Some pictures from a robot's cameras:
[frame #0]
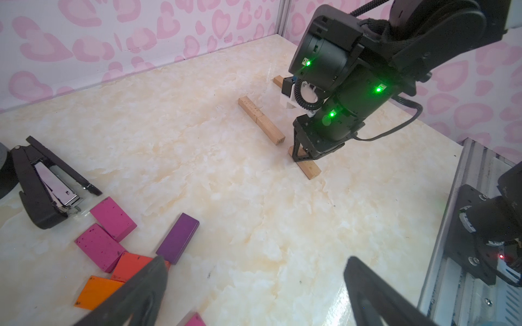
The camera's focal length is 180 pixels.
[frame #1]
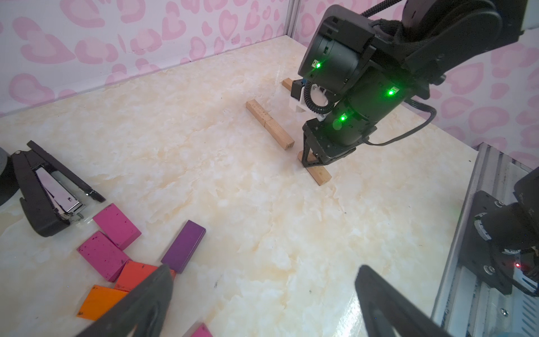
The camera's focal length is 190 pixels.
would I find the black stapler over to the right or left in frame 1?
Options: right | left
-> left
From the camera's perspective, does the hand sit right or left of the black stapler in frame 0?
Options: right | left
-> right
